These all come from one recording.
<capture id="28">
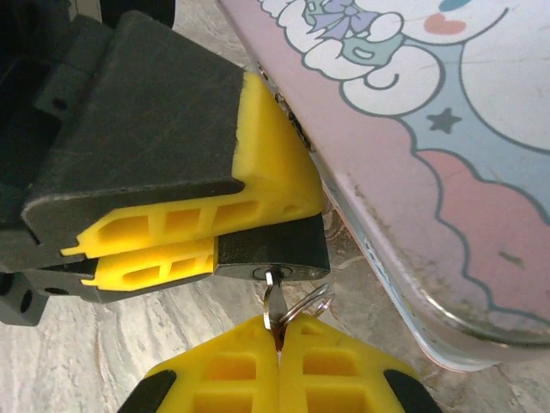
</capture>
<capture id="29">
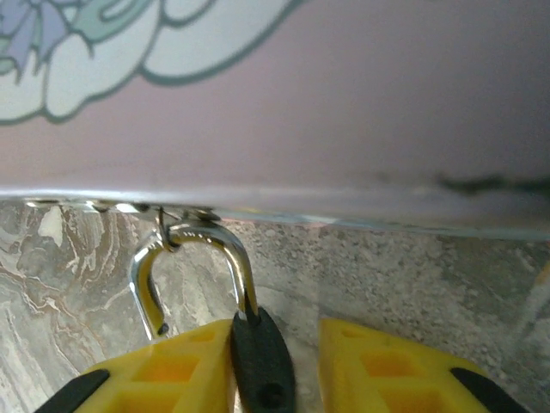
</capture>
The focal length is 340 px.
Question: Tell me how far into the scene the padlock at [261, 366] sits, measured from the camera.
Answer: About 80 mm

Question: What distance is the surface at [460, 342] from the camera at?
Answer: About 80 mm

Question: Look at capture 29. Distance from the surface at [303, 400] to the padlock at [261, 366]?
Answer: About 26 mm

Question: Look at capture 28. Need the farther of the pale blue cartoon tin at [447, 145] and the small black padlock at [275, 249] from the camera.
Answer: The small black padlock

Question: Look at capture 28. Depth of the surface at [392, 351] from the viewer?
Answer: About 112 mm

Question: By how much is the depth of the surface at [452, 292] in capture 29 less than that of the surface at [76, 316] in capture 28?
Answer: 85 mm

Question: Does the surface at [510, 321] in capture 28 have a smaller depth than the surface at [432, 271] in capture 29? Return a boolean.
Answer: True

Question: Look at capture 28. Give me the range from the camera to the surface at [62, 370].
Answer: About 154 mm

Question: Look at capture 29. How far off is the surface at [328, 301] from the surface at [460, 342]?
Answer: About 34 mm

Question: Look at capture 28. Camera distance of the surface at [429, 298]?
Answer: About 49 mm

